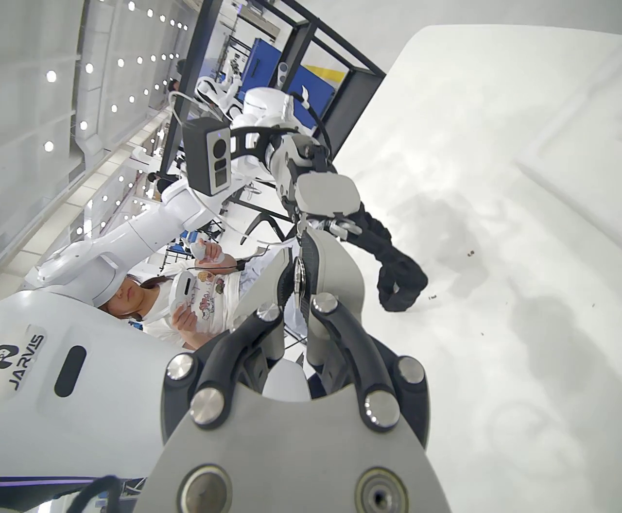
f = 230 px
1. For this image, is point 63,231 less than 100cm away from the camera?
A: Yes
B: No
B: No
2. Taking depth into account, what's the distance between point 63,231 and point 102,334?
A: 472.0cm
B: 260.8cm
A: 472.0cm
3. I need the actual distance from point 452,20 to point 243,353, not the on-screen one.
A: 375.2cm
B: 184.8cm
B: 184.8cm
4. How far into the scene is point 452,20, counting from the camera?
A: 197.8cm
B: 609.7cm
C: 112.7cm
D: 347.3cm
C: 112.7cm
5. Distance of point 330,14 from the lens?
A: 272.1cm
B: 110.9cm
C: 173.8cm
A: 272.1cm
